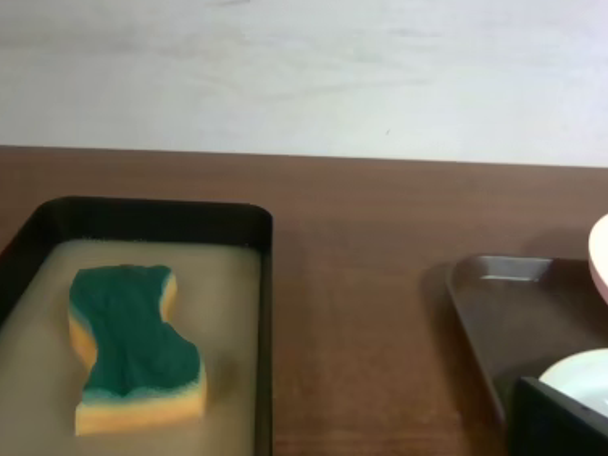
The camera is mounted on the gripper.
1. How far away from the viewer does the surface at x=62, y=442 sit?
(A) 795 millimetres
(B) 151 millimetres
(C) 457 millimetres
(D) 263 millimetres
D
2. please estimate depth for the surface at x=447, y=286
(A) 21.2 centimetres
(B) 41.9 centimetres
B
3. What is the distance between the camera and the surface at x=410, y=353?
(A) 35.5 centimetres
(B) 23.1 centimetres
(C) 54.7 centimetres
A
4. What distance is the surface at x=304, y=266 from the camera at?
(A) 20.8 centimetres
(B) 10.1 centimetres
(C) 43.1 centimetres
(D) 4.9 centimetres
C
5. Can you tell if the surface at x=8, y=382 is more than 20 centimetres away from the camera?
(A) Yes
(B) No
A
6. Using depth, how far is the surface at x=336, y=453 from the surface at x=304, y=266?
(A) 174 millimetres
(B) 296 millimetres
A
